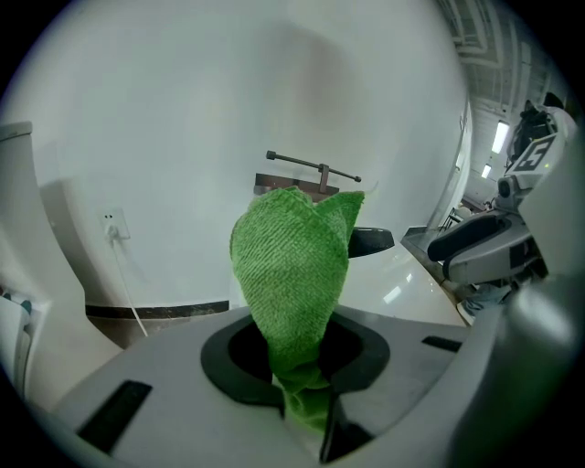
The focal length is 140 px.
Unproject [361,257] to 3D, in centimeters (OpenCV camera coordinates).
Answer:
(11.5, 3.9, 21.6)

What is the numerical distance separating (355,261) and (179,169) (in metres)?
0.388

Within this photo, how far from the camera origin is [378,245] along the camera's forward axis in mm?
256

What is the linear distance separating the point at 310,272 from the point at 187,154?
0.341m

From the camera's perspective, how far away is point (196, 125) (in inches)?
8.06

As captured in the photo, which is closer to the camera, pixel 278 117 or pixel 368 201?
pixel 278 117

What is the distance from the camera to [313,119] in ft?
0.989

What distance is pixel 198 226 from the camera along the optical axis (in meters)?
0.318

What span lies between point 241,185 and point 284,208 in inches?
12.13

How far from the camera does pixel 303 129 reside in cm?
30.7

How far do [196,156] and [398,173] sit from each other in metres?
0.818

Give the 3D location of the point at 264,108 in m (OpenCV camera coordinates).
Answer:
(-0.063, -0.284, 0.244)

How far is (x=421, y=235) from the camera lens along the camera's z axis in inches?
48.18

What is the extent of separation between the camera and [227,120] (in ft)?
0.746

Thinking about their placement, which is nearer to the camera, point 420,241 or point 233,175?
point 233,175

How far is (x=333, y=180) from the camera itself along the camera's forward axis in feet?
1.418

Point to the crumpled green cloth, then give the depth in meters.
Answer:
(291, 273), 0.054 meters

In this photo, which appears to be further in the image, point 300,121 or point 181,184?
point 300,121
